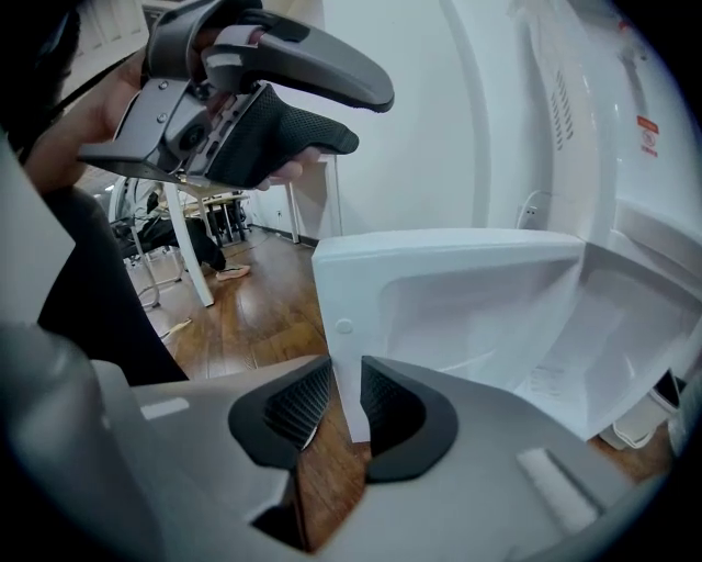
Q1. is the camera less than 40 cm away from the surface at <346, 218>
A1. no

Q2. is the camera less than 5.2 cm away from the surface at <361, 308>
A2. no

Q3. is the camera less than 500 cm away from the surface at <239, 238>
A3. yes

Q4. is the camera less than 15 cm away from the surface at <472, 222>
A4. no

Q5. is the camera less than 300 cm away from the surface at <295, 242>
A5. yes

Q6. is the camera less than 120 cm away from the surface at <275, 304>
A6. yes

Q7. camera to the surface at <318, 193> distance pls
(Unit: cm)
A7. Roughly 129.9 cm.

